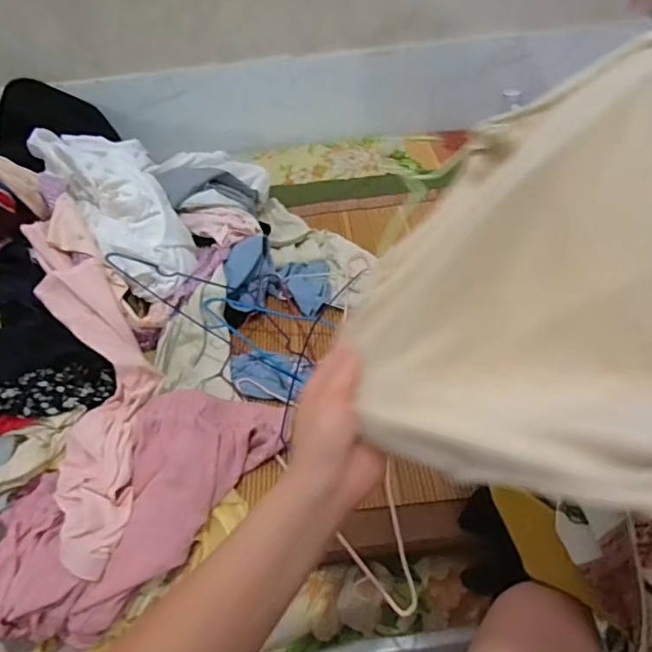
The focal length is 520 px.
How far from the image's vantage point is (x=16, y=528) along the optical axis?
0.60 metres

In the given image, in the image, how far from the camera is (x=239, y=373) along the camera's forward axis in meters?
0.80

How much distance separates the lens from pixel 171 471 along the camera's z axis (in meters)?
0.64

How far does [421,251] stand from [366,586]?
0.39 metres

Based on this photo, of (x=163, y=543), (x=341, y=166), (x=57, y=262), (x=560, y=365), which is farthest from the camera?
(x=341, y=166)

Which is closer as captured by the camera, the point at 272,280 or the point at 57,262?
the point at 57,262

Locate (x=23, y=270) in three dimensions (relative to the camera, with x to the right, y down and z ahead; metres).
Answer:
(-0.491, -0.091, 0.864)

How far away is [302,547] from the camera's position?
1.151 feet

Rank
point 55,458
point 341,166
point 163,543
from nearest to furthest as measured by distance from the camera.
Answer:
point 163,543
point 55,458
point 341,166

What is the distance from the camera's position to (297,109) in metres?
1.43

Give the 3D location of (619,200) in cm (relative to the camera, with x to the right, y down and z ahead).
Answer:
(21.1, -9.0, 36.1)

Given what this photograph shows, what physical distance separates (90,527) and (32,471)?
15.0cm

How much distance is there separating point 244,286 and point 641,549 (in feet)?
2.22

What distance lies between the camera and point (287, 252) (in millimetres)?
991

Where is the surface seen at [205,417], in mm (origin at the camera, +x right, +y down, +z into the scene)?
(-161, 122, 702)

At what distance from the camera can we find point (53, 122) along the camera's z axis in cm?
127.6

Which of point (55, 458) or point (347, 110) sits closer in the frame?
point (55, 458)

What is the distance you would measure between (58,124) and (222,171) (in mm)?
539

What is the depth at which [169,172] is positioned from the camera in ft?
3.34

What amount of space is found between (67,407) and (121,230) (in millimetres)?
306

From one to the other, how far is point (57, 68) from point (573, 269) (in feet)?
5.14

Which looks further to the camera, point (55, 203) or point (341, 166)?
point (341, 166)

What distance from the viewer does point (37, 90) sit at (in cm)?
126.7
